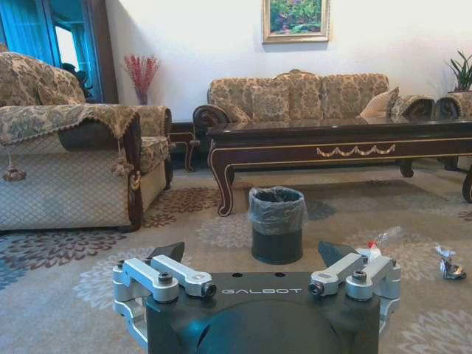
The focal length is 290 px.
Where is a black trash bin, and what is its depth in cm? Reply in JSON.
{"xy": [277, 208], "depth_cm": 113.6}
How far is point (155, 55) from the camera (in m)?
3.459
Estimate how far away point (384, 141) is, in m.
1.658
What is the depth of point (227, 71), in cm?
352.1
